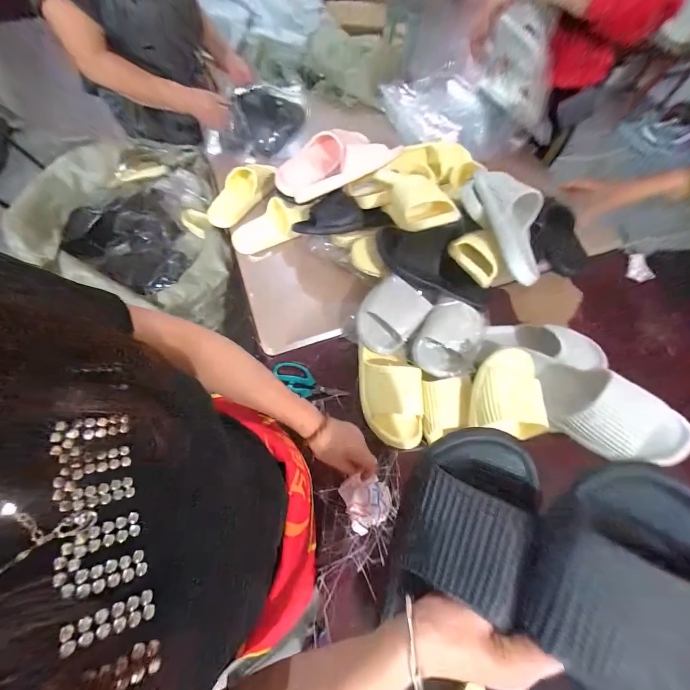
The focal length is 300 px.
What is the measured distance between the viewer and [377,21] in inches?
66.18

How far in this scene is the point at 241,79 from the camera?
104.3cm

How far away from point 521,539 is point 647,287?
76.8 cm

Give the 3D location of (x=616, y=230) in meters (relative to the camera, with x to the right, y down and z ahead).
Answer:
(0.648, -0.273, 0.717)

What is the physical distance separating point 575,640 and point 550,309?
66.8 centimetres

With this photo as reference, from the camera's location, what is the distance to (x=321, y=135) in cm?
69.1

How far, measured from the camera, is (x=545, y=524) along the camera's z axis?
23.3 centimetres

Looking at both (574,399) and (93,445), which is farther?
(574,399)

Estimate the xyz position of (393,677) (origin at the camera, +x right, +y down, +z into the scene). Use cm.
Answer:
(3.5, 24.5, 22.1)

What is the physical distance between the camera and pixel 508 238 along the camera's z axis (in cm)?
56.2

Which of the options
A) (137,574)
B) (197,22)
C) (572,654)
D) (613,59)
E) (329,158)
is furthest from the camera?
(197,22)

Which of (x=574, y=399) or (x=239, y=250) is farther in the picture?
(x=239, y=250)

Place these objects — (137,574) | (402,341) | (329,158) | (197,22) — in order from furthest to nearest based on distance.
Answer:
(197,22), (329,158), (402,341), (137,574)

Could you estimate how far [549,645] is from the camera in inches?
7.87

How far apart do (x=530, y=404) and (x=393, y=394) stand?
0.737ft

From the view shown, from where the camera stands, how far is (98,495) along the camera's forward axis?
0.153m

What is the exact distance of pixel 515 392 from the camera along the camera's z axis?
0.501 m

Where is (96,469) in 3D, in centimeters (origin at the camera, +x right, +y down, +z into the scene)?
(-13.0, 6.5, 15.7)

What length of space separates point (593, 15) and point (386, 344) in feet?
2.728

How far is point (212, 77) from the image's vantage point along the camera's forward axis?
1.062 metres

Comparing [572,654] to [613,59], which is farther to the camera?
[613,59]

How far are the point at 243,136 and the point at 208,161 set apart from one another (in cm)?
16.1

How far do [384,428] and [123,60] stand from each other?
1.132 metres
